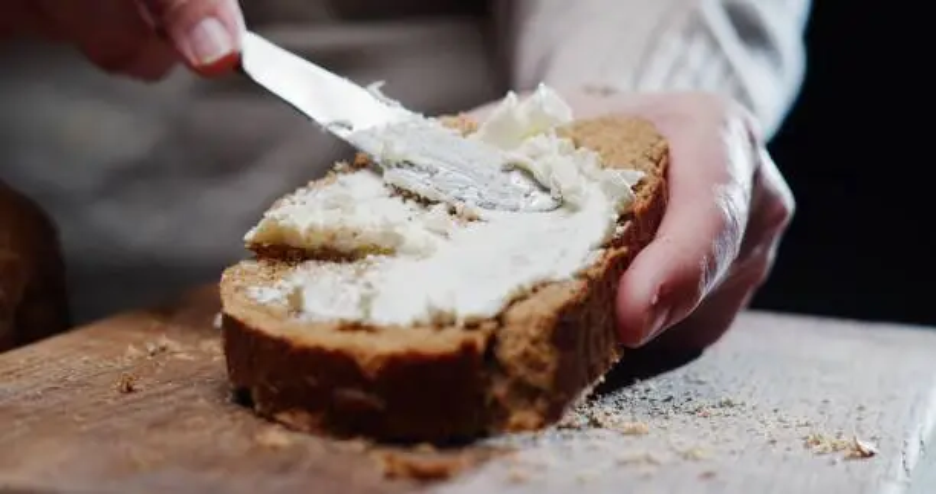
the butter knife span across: 0.6 inches
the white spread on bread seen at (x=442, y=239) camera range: 20.0 inches
